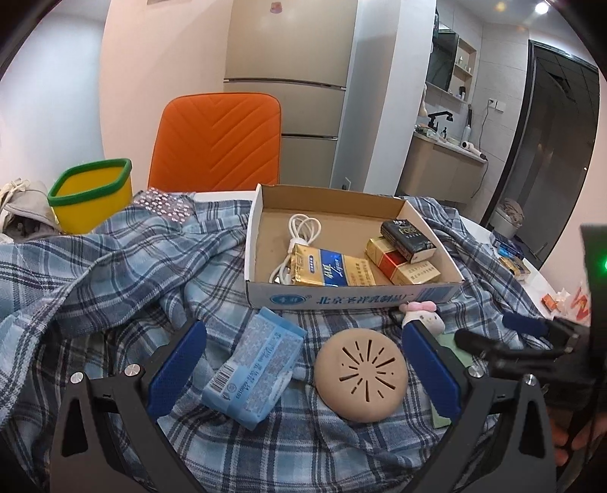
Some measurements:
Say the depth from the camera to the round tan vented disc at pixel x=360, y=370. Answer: In camera coordinates, the round tan vented disc at pixel x=360, y=370 has a depth of 15.9 centimetres.
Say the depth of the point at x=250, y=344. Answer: In camera coordinates, the point at x=250, y=344 has a depth of 14.3 centimetres.
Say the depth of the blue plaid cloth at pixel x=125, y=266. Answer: In camera coordinates, the blue plaid cloth at pixel x=125, y=266 has a depth of 16.6 centimetres.
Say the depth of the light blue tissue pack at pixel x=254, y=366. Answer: In camera coordinates, the light blue tissue pack at pixel x=254, y=366 has a depth of 13.4 centimetres.
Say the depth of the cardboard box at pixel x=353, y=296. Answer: In camera coordinates, the cardboard box at pixel x=353, y=296 has a depth of 20.9 centimetres.
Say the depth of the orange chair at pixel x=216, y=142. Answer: In camera coordinates, the orange chair at pixel x=216, y=142 has a depth of 51.6 centimetres.
